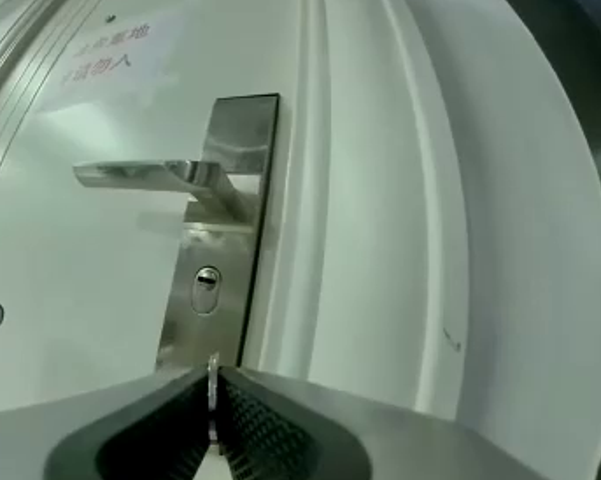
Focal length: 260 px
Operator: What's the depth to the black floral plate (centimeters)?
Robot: not in this picture
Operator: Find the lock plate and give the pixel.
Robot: (x=225, y=223)
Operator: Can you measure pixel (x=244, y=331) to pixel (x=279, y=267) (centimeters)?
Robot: around 5.8 centimeters
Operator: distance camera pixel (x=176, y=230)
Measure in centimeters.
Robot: around 22.6 centimeters
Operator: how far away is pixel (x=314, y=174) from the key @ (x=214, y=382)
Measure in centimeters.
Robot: around 16.2 centimeters
